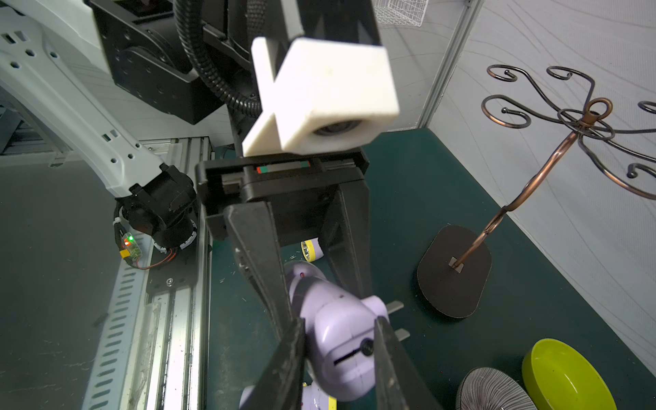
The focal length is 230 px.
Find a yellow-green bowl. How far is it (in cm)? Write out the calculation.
Position in the image: (563, 383)
Edge pixels: (522, 374), (598, 374)
Size in pixels = 598 - 522 = 76 px
Physical size: about 12.2 cm
Depth = focal length * physical size / size in pixels = 230 * 12.2 / 76 = 36.9 cm
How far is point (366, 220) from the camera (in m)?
0.147
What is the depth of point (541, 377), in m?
0.376
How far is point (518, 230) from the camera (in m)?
0.606
